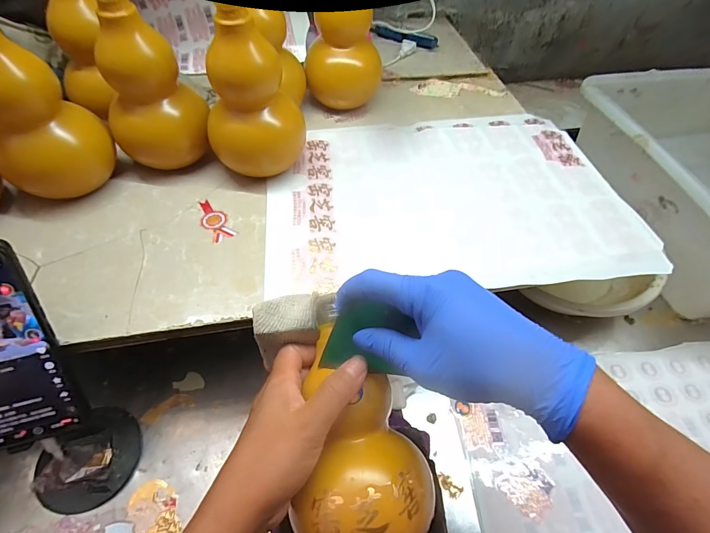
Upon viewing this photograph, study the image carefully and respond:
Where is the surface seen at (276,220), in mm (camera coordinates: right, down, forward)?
(-81, -48, 385)

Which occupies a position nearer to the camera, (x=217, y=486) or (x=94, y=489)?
(x=217, y=486)

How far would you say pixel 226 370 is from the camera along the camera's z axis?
423mm

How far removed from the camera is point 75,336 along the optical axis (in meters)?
0.302

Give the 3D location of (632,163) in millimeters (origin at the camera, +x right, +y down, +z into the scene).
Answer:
(364, -135, 485)

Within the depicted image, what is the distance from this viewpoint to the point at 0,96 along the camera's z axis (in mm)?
311

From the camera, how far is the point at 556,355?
0.639ft

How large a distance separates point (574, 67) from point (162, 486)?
3.377 ft

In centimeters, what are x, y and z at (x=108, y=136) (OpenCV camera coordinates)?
(-25.7, -13.6, 38.6)

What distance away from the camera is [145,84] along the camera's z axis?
0.362 meters

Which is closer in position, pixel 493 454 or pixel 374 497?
pixel 374 497

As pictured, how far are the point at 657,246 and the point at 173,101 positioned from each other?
51.9 centimetres

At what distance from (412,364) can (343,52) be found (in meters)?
0.404

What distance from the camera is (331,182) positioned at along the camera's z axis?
1.384 feet

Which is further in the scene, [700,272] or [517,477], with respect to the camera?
[700,272]

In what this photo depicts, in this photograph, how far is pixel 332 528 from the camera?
22.5cm

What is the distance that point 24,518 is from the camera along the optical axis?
32.6 centimetres

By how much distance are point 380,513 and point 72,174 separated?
0.414 meters

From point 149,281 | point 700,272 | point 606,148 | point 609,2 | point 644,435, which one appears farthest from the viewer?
point 609,2

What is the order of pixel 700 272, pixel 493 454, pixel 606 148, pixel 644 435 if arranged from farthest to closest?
pixel 606 148 → pixel 700 272 → pixel 493 454 → pixel 644 435

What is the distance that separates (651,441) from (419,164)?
34.2 centimetres

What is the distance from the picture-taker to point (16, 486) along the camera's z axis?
0.341 m

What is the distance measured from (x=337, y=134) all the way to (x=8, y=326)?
375 millimetres
